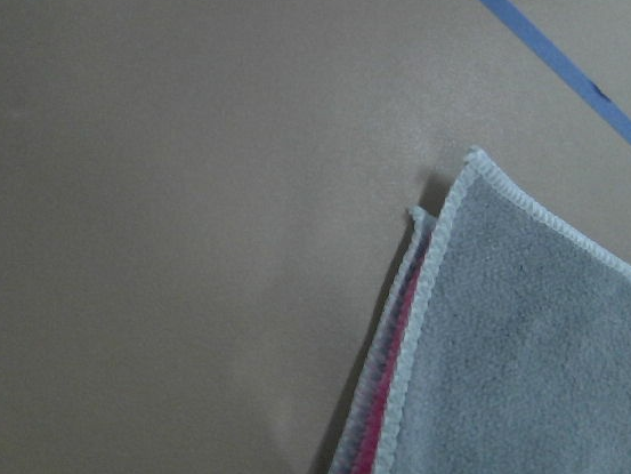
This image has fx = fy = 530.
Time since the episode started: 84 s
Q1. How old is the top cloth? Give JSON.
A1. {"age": null, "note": "can't tell from the photo"}

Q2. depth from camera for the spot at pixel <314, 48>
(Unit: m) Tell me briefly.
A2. 0.172 m from the camera.

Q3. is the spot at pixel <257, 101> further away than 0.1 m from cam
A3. yes

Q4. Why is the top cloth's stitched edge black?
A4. It isn't black; it's whitish.

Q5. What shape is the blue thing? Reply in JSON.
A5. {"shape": "long, straight, narrow strip"}

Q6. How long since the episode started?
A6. 84 s

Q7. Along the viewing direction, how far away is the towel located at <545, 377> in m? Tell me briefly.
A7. It's about 0.189 m away.

